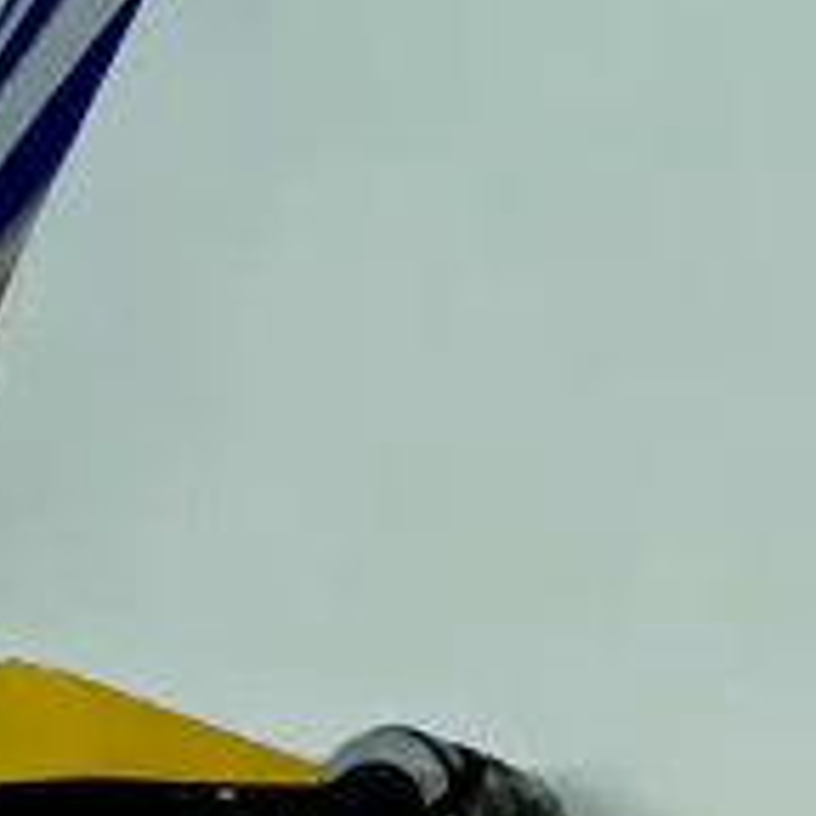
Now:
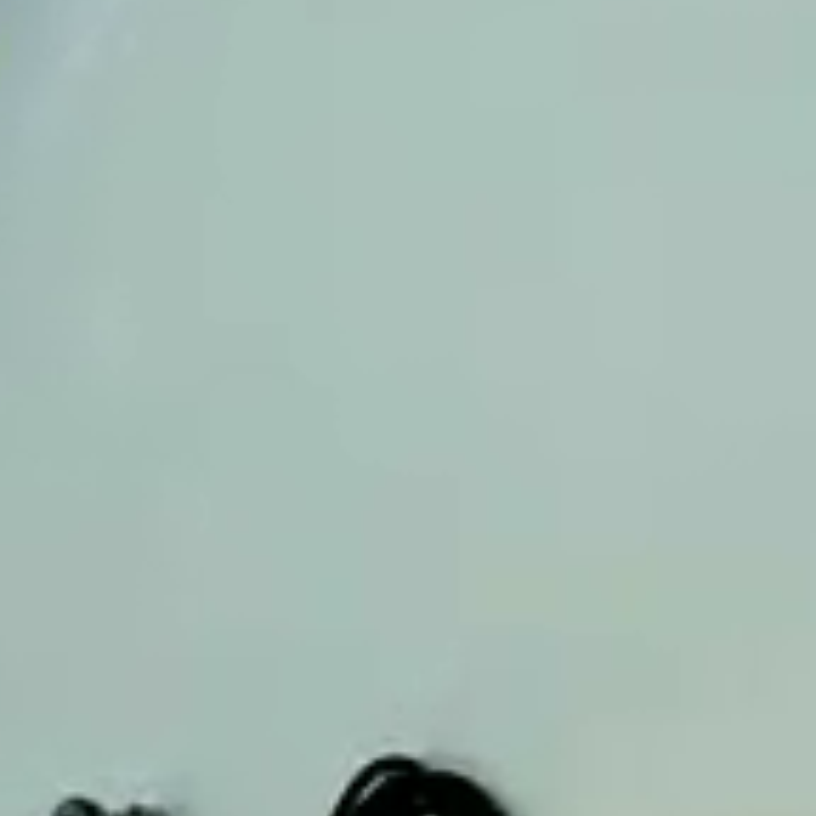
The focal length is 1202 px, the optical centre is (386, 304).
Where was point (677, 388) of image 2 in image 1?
out of view
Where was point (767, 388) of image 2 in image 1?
out of view
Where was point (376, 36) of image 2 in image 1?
out of view
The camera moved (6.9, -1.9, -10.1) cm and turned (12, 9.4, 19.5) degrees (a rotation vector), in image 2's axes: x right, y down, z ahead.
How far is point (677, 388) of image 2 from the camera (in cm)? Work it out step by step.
Same point in image 1: out of view, so can't triangulate
Depth ≈ 14.1 cm
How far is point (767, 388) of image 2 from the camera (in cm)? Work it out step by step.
Same point in image 1: out of view, so can't triangulate
Depth ≈ 12.7 cm
